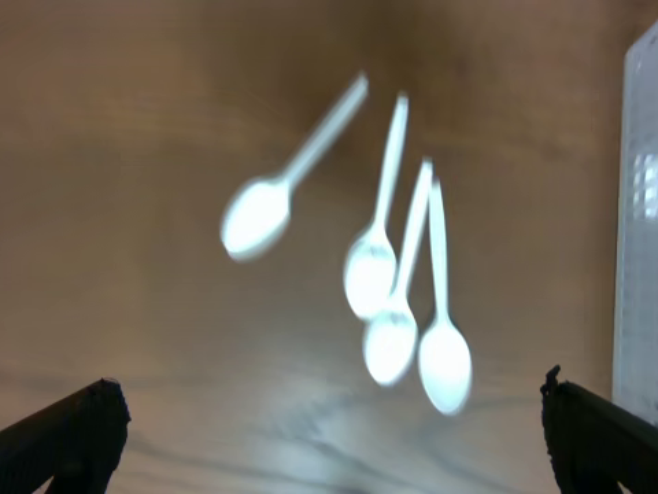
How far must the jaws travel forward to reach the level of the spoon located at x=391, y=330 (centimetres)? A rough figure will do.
Approximately 20 cm.

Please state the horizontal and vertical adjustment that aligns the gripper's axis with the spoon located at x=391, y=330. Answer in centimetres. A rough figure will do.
Move the gripper 5 cm to the right and 13 cm down.

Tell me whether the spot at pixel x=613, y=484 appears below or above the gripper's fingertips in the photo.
The spot at pixel x=613, y=484 appears below the gripper's fingertips in the photo.

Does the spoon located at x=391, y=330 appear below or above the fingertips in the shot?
In the shot, the spoon located at x=391, y=330 is above the fingertips.

